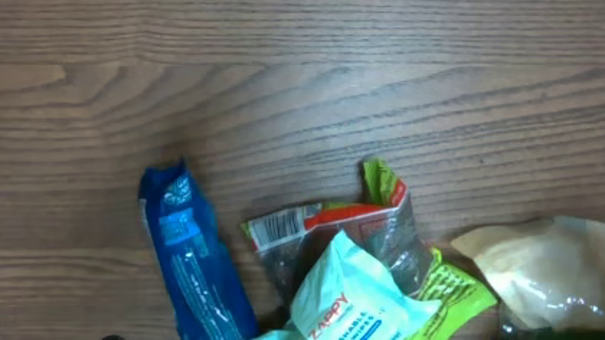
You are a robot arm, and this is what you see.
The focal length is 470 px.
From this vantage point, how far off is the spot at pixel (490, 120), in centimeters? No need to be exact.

33cm.

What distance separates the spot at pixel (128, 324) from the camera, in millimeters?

324mm.

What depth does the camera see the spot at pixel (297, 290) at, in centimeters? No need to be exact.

30cm.

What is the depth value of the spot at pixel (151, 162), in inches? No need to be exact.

13in.

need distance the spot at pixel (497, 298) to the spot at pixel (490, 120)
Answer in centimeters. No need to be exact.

13cm.

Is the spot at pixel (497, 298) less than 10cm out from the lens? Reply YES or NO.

NO.

